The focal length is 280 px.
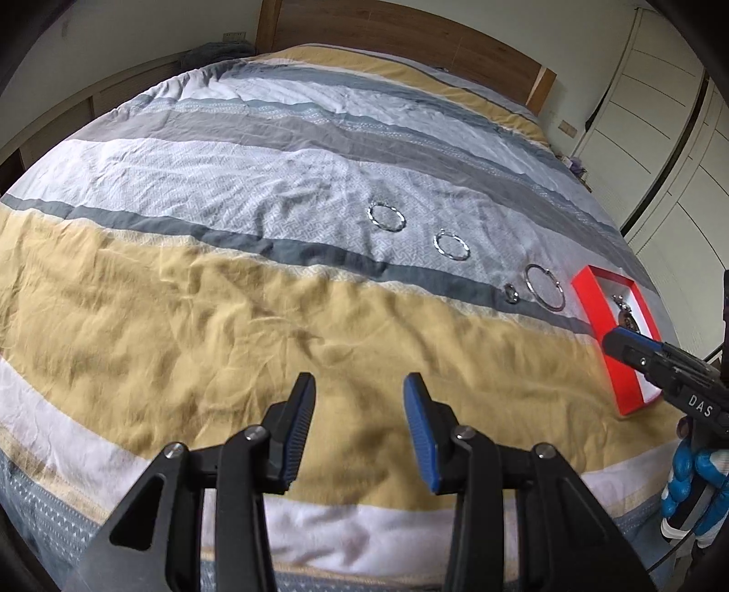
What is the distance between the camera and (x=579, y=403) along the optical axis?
0.196 m

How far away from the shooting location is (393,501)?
131 mm

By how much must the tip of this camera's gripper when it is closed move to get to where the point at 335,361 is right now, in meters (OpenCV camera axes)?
(-0.016, 0.000, 0.045)

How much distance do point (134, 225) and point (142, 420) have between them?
0.185 meters

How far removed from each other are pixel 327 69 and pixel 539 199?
99.9 centimetres

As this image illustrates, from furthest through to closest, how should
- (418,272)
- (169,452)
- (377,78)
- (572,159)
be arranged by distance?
(572,159), (377,78), (418,272), (169,452)

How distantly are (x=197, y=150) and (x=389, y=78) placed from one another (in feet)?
3.509

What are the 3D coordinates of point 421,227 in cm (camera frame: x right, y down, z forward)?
(6.3, -8.2, 28.0)

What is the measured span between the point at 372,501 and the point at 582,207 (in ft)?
2.944

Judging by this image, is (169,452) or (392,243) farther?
(392,243)

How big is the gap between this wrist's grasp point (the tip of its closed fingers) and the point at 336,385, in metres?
0.039

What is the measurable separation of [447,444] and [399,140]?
19.35 inches

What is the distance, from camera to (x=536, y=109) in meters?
1.218

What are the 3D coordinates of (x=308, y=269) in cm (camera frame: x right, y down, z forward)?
(-4.1, -2.9, 21.7)

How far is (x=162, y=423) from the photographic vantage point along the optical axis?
12.7 cm

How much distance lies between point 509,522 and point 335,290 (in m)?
0.218

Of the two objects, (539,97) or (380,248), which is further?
(539,97)

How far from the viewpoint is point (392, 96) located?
69.8cm

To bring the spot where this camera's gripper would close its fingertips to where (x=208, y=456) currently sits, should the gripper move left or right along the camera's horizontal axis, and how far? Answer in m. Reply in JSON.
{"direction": "left", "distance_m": 0.047}

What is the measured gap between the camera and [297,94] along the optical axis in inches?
20.57

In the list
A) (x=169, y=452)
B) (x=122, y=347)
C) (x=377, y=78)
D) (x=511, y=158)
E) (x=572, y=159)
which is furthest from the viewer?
(x=572, y=159)

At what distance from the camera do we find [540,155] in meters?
0.868

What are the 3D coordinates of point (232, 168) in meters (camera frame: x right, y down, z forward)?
(-0.151, -0.162, 0.276)

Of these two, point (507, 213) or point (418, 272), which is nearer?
point (418, 272)

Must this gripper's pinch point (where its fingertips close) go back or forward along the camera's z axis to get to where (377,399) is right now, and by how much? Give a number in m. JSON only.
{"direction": "forward", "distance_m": 0.036}

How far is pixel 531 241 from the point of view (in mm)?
337

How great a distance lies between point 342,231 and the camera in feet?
0.819
